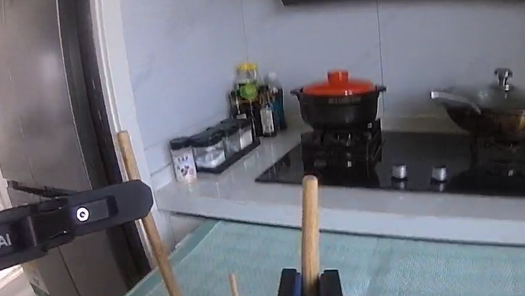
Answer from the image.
Query: If this photo were rotated 90 degrees clockwise, would the stove at [476, 164] end up nearer the bottom or top?
Result: bottom
Query: Suppose a fan blew on the stove at [476, 164] from the side that faces away from the centre of the picture. Which way would it get pushed, right or left?
Result: left
